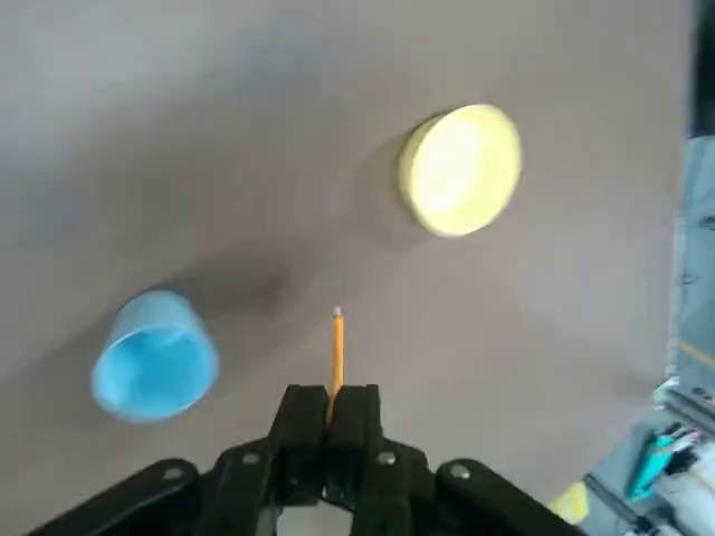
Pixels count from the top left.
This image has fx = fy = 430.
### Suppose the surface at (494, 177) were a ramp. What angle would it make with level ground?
74°

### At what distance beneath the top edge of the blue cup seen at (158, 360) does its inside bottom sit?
7.7 cm

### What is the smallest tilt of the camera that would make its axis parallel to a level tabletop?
57°

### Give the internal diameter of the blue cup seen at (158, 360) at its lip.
7.0 cm

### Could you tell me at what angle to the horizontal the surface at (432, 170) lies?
3°

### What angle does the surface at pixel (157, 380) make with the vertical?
6°

